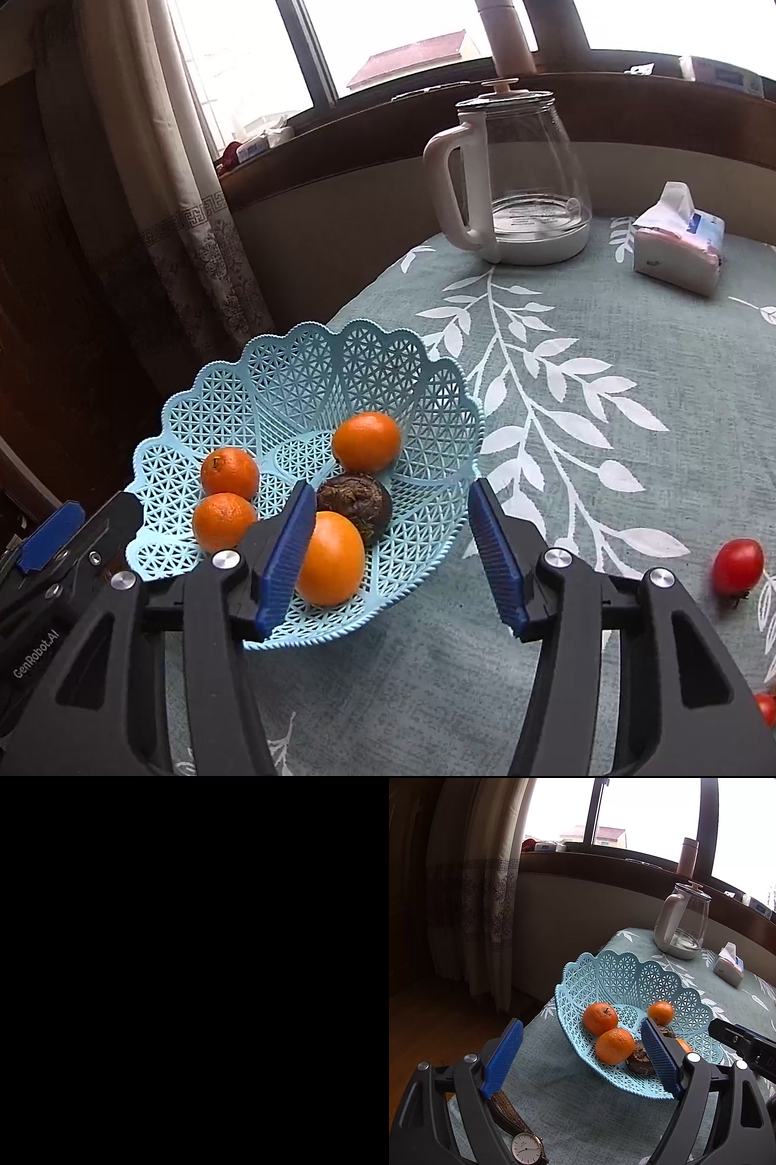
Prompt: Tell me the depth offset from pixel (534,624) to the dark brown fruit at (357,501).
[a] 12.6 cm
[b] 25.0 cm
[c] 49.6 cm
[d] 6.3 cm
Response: [a] 12.6 cm

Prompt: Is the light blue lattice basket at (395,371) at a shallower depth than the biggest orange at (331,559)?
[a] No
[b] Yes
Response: [a] No

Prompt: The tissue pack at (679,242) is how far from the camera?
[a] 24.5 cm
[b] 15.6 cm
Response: [a] 24.5 cm

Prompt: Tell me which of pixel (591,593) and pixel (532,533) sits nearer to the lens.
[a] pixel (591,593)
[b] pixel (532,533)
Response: [a] pixel (591,593)

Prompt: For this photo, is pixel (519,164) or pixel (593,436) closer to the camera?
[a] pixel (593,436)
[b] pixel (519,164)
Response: [a] pixel (593,436)

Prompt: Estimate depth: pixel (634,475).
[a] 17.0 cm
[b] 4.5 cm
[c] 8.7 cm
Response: [a] 17.0 cm

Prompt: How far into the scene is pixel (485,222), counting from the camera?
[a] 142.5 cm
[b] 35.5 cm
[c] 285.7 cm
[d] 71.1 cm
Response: [b] 35.5 cm

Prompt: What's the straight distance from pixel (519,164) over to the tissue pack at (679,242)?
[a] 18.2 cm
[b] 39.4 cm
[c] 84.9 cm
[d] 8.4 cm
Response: [a] 18.2 cm

